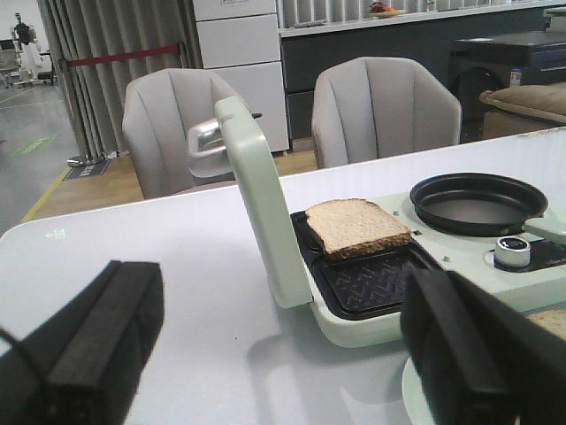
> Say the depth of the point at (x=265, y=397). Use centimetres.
The camera is separated from the point at (x=265, y=397) by 40.7 centimetres.
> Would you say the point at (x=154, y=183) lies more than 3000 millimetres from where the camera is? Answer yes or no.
no
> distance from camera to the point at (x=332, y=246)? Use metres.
The distance between the lens and the point at (x=332, y=246) is 0.500 metres.
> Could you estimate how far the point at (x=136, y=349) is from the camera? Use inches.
Seen from the camera, the point at (x=136, y=349) lies at a depth of 3.5 inches.
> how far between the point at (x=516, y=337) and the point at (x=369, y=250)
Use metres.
The distance separating the point at (x=516, y=337) and the point at (x=369, y=250) is roughly 0.433 metres.
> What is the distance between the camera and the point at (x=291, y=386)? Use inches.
The camera is separated from the point at (x=291, y=386) by 16.3 inches.
